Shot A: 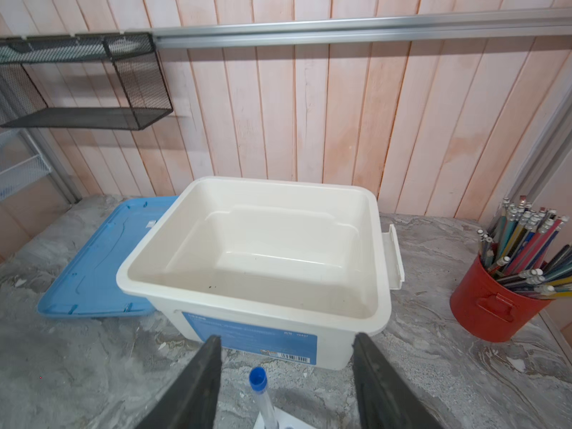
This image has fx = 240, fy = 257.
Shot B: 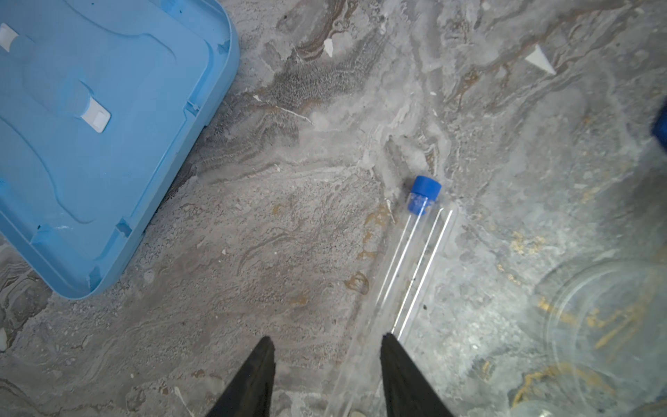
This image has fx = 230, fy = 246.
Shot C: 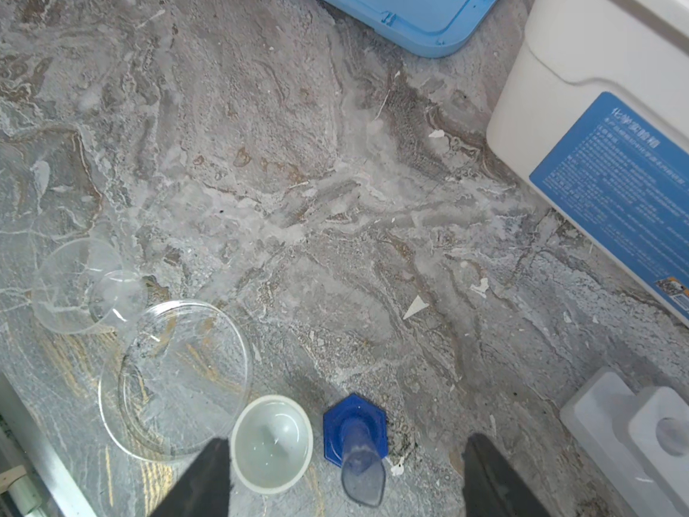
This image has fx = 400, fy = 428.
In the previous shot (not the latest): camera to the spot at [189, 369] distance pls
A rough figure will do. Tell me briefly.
It's about 7 inches away.

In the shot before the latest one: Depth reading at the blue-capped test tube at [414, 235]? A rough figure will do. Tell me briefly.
6 inches or so.

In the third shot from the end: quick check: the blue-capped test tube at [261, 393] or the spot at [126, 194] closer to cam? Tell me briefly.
Going with the blue-capped test tube at [261, 393].

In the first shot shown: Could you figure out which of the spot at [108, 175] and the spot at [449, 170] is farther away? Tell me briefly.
That's the spot at [108, 175].

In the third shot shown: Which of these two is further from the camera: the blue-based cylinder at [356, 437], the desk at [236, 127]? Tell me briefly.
The desk is farther.

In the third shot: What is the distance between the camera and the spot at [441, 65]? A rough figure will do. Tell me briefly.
13 inches.

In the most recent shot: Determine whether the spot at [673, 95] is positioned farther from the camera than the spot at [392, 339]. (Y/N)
N

